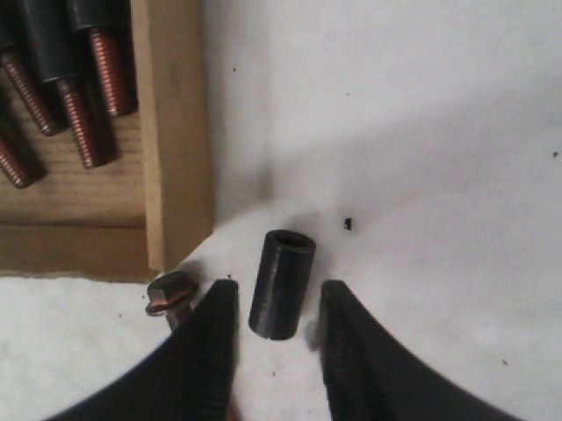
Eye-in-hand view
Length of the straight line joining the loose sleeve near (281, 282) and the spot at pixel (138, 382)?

Estimated: 7.7 cm.

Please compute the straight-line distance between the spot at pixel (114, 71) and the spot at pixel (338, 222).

I'd say 9.4 cm.

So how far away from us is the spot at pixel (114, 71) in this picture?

It's 15.0 cm away.

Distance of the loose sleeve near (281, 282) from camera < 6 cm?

No.

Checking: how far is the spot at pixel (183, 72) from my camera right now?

It's about 13.4 cm away.

